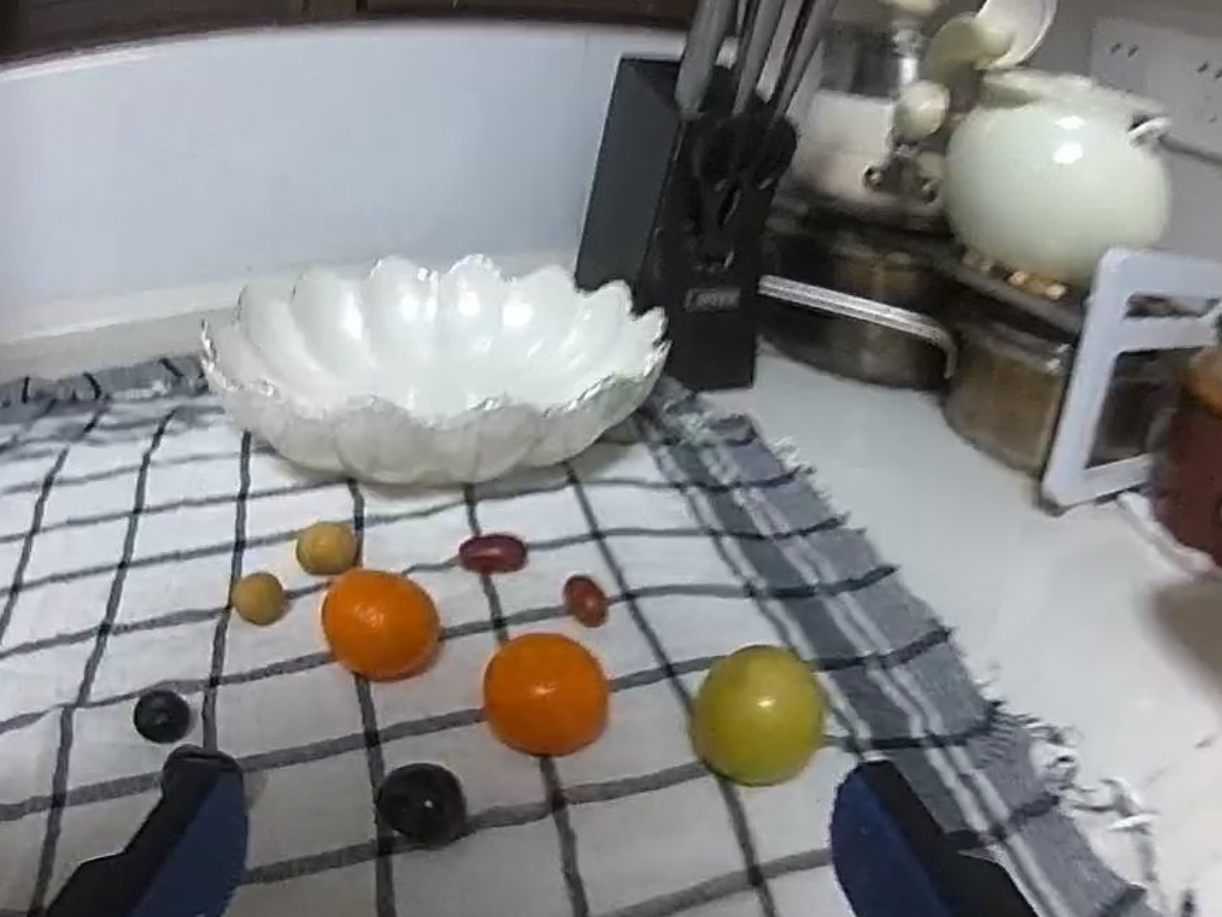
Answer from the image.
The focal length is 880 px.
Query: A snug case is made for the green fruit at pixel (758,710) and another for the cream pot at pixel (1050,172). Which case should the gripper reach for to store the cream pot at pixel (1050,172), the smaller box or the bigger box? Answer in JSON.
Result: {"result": "the bigger box"}
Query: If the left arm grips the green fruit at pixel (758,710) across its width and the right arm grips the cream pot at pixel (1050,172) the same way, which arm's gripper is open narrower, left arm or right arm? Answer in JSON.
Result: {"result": "left arm"}
